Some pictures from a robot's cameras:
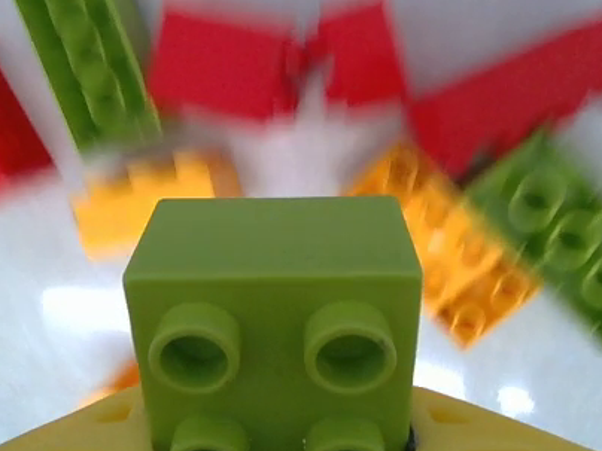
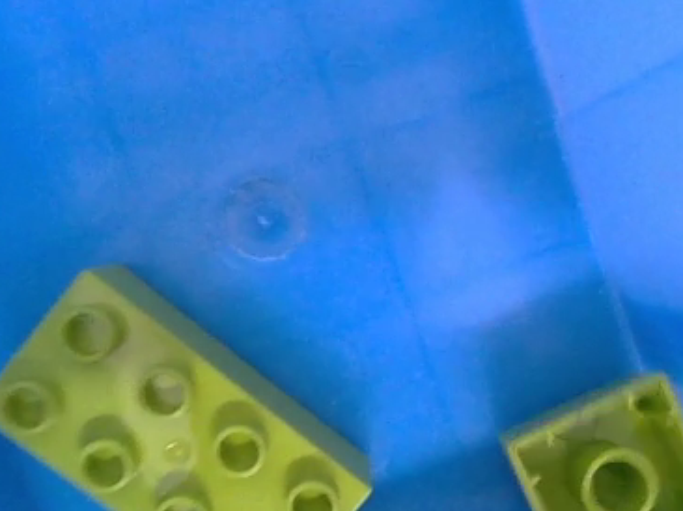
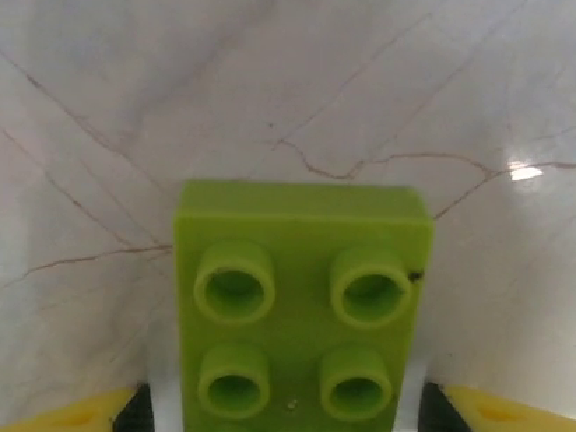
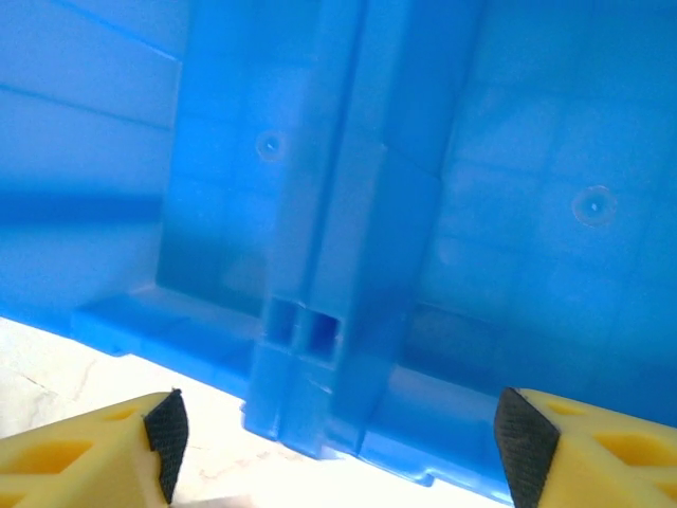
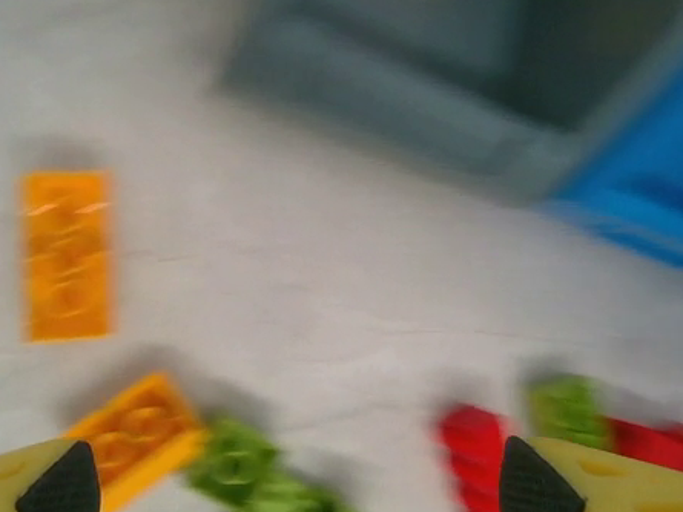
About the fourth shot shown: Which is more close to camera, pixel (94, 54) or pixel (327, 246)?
pixel (327, 246)

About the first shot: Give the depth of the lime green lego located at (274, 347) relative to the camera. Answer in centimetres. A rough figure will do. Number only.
7

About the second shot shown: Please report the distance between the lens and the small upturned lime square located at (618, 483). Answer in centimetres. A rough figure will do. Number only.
13

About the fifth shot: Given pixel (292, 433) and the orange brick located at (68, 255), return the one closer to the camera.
orange brick located at (68, 255)

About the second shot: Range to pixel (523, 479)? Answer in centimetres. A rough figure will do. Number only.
13

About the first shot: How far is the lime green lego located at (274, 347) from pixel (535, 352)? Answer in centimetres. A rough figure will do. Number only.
17

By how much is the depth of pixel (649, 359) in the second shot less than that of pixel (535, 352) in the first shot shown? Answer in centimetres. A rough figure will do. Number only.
7

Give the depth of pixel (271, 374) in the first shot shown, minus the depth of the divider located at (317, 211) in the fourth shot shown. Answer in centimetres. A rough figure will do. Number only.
-3

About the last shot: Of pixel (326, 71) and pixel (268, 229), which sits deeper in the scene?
pixel (268, 229)

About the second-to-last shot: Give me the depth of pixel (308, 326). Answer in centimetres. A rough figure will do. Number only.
10

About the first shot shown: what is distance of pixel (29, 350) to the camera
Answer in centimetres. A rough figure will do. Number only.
23

